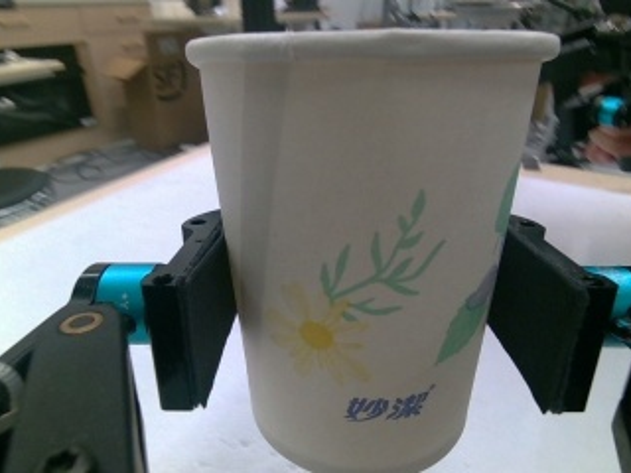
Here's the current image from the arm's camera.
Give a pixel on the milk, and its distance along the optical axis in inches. I'd need a view that shows the milk, and this one doesn't.
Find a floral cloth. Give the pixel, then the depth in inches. I can't answer that: there isn't a floral cloth in the photo.
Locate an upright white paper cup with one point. (365, 227)
